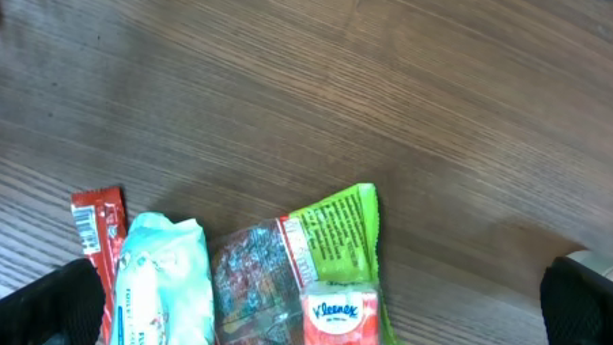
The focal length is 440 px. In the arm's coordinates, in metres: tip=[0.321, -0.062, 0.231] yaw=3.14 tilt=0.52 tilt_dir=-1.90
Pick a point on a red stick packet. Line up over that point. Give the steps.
Red stick packet: at (98, 205)
Spot straight below the gripper: (265, 180)
Error right in the image ≈ -0.118 m
Error up in the image ≈ -0.017 m
Image right, in the arm's axes = (cos(yaw), sin(yaw)) = (cos(3.14), sin(3.14)) = (-1.000, 0.002)
Image up, in the arm's axes = (-sin(yaw), cos(yaw)) = (-0.002, -1.000)
Move = error right × image right + error up × image up = -0.118 × (-1.000, 0.002) + (-0.017) × (-0.002, -1.000) = (0.118, 0.017) m
New position = tip + move = (0.321, -0.062) + (0.118, 0.017) = (0.439, -0.045) m
Distance to move = √(0.118² + 0.017²) = 0.119 m
Lined up to begin with (within 0.02 m)? 0.119 ≥ 0.02, so no
